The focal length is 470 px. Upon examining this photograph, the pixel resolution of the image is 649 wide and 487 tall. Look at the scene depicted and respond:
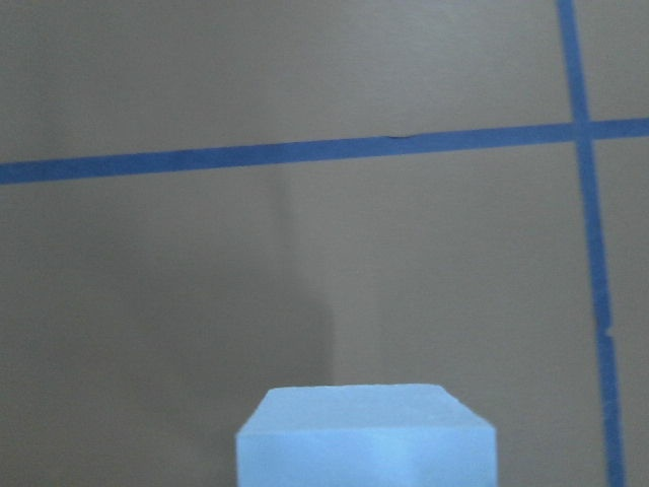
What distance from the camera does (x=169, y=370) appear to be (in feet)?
0.707

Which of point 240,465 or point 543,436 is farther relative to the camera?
point 543,436

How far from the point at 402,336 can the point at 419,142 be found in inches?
3.74

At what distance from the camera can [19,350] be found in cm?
21.2

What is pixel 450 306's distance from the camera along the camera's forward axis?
22.9 cm

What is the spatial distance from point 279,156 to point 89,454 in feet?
0.527

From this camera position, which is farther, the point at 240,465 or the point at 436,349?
the point at 436,349

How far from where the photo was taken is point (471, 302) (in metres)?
0.230

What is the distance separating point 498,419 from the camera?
8.94 inches

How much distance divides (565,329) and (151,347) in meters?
0.199

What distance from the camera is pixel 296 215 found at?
22.5 cm

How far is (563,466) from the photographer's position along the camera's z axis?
229 millimetres

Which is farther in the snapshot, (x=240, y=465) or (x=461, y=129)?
(x=461, y=129)

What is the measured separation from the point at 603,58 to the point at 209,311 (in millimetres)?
238

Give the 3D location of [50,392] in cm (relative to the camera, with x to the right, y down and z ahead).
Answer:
(-12.4, 6.6, 21.1)

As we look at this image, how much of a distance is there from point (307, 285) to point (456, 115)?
0.113 m

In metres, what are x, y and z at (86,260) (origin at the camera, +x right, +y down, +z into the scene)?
(-0.109, 0.007, 0.216)

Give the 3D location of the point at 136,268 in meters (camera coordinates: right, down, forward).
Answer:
(-0.087, 0.011, 0.218)

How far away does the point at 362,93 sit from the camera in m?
0.232

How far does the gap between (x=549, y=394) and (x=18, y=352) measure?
250 mm

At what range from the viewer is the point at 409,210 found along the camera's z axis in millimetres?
230
